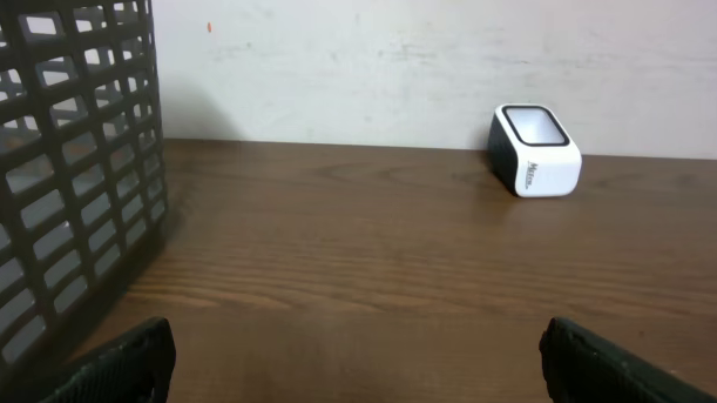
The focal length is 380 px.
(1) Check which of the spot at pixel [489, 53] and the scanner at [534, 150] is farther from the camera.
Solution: The spot at pixel [489, 53] is farther.
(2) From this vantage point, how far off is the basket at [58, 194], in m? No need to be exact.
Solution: 0.23 m, roughly.
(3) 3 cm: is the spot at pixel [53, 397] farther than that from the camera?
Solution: yes
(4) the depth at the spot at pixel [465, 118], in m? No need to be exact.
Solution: That's 0.59 m.
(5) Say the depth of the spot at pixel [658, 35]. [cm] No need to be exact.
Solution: 54 cm, roughly.
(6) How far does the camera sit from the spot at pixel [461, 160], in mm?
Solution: The camera is 583 mm from the spot at pixel [461, 160].
